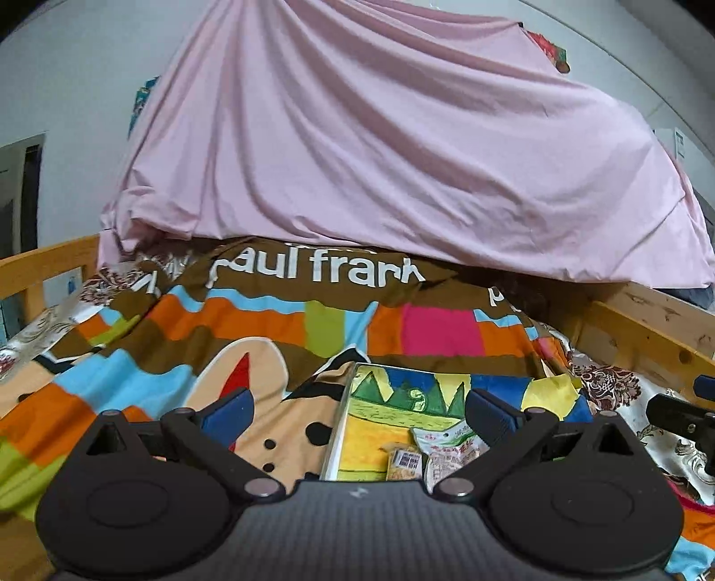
The depth of pixel column 227, row 259 minus the depth of pixel column 398, row 529 comes out to 47.5 centimetres.
In this image, the depth of pixel column 510, row 69 is roughly 51.8 centimetres.
Along the camera's viewing axis, pixel column 511, row 158 is 54.3 centimetres out.
Relative to the camera, pixel column 335, row 243 sits at a depth of 58.8 centimetres.
The direct distance between pixel column 335, row 243 and pixel column 400, row 210 works out to 13.8 centimetres.
By my estimate, pixel column 477, row 171 is 55.3 centimetres from the camera.
As the crow flies, pixel column 510, row 69 to pixel column 511, row 158 is 22.9 centimetres.
The estimated depth of pixel column 400, row 210 from the camera is 60.1 centimetres.
